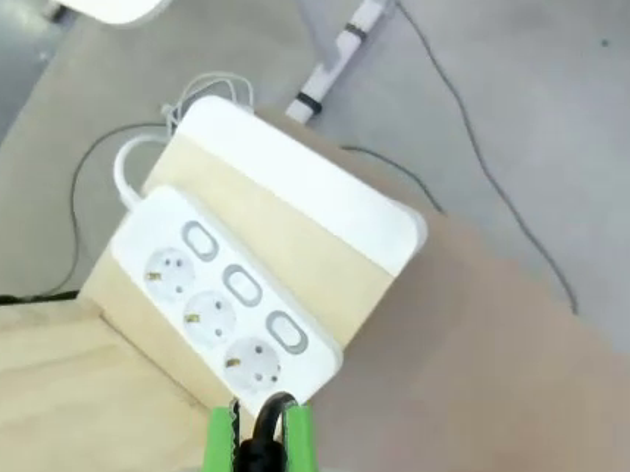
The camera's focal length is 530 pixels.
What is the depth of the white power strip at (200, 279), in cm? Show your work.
True size ≈ 17.6 cm
Opposite edges: (134, 208), (311, 397)
Size in pixels = sqrt((311 - 134)^2 + (397 - 208)^2) = 259 px
Distance from the camera = focal length * true size / size in pixels = 530 * 17.6 / 259 = 36.0 cm
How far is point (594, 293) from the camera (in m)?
1.107
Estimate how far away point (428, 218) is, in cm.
39.3
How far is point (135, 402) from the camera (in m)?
0.339
